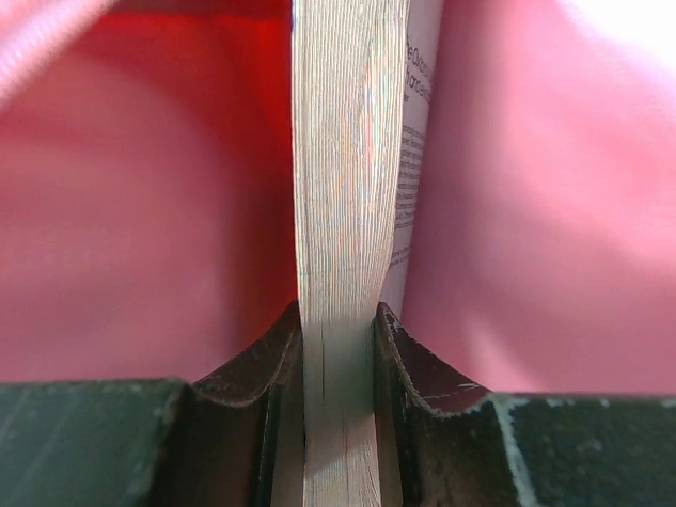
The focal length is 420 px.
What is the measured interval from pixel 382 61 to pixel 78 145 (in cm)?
11.6

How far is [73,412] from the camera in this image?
0.107ft

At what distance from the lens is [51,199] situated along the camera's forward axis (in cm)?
14.8

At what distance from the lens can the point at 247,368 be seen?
8.6 centimetres

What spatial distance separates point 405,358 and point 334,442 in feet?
0.15

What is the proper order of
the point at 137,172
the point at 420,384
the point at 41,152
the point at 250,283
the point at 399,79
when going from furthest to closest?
the point at 250,283 > the point at 137,172 > the point at 41,152 > the point at 399,79 > the point at 420,384

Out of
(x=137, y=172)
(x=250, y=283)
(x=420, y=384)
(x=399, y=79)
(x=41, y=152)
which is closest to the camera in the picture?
(x=420, y=384)

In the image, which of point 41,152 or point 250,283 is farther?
point 250,283

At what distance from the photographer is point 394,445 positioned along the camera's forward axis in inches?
3.18

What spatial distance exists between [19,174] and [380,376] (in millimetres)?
134

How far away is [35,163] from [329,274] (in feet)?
0.36

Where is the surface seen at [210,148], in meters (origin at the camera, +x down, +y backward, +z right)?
(-0.045, -0.183, -0.055)

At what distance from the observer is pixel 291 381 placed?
87 mm

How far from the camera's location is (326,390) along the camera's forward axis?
0.387ft

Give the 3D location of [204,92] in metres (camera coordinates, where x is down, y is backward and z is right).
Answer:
(-0.068, -0.177, -0.056)

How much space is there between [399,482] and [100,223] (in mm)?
142

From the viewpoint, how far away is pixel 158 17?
0.520ft

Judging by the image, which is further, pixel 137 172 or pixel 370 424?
pixel 137 172

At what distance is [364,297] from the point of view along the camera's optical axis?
0.381 feet

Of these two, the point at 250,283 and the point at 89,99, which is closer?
the point at 89,99

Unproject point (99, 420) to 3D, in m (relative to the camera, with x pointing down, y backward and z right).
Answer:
(0.013, -0.032, -0.018)

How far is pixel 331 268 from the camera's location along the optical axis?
0.11 metres

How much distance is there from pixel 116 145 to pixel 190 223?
1.61 inches
